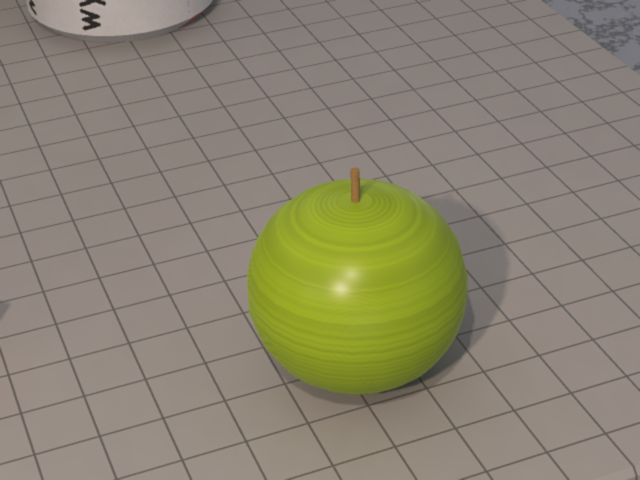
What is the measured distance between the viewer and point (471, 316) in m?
0.43

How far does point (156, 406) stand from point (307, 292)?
6.5cm

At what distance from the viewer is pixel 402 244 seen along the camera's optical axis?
0.37 meters

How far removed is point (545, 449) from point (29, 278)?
18.4 cm

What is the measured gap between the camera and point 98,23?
58.8cm

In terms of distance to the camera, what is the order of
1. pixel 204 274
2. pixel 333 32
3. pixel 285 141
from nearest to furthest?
pixel 204 274
pixel 285 141
pixel 333 32

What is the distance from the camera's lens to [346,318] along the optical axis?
1.190 ft

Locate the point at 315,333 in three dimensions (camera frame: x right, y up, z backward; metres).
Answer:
(-0.001, -0.026, -0.367)

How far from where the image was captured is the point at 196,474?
0.37 metres

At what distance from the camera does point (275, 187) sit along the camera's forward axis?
0.49 m

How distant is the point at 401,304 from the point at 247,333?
0.251 ft

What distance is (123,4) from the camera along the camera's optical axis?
583 mm

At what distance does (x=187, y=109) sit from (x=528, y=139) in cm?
13.8

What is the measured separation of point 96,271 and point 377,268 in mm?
129

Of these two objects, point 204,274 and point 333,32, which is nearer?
point 204,274

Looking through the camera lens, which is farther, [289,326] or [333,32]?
[333,32]

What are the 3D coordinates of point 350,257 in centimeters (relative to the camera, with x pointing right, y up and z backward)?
(0.8, -0.5, -36.4)

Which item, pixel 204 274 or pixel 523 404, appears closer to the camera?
pixel 523 404

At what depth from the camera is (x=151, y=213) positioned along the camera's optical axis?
0.48m

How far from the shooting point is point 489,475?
37.0cm

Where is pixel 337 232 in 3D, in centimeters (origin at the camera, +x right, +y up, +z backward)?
(0.5, 0.2, -36.8)

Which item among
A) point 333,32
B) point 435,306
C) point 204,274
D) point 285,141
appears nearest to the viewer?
point 435,306

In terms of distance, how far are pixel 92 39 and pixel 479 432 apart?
296 millimetres
